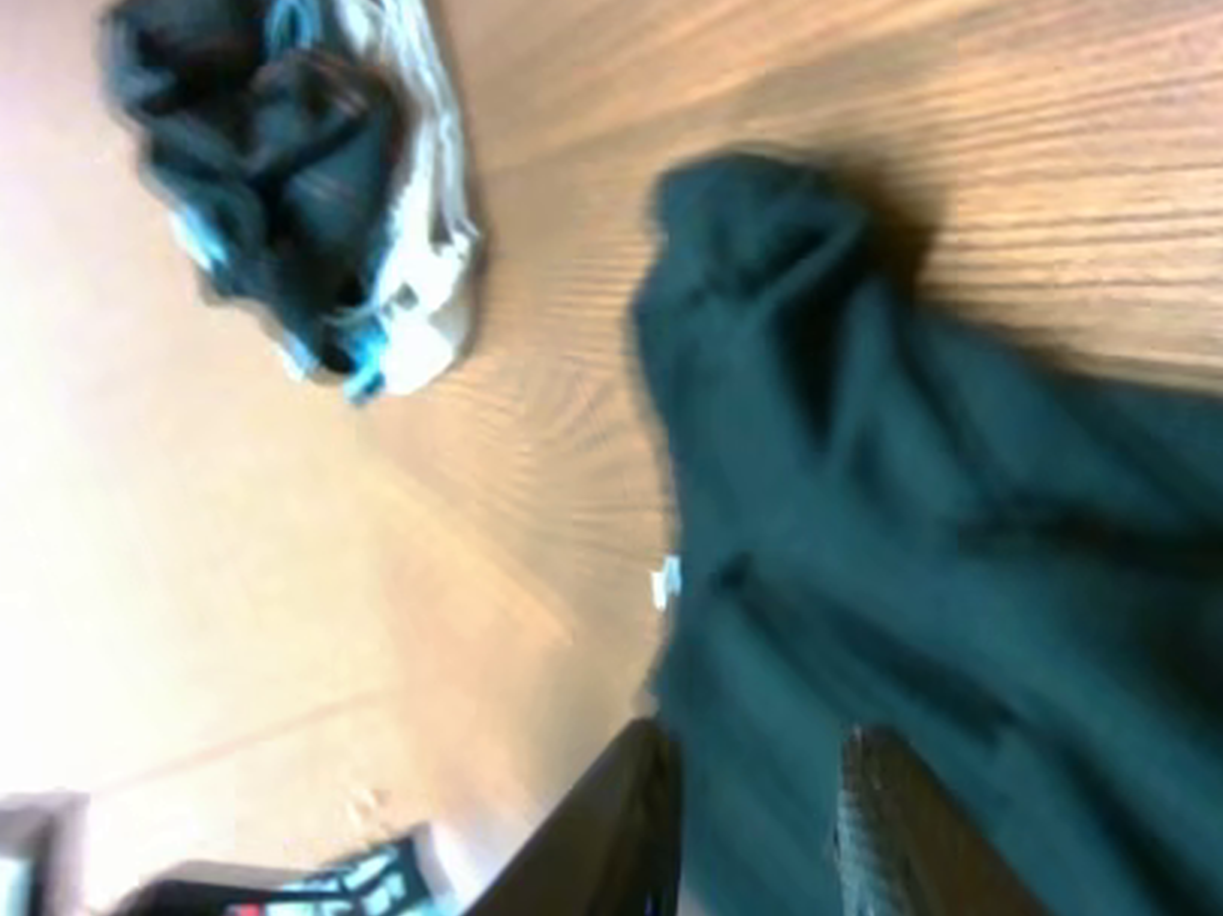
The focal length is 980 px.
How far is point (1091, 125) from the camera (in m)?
0.178
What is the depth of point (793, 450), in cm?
23.0
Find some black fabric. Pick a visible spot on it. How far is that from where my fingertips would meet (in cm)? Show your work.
Where the fingertips would meet: pixel (754, 771), depth ≈ 9.5 cm
Black fabric: pixel (272, 140), depth ≈ 45.3 cm
Ahead = object depth - fingertip depth = 45.3 - 9.5 = 35.8 cm
Right of the fingertips ≈ -22.6 cm
Down from the fingertips ≈ -16.2 cm
Total distance = √(ahead² + right² + down²) = √(35.8² + (-22.6)² + (-16.2)²) = 45.3 cm
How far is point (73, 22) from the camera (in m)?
0.769
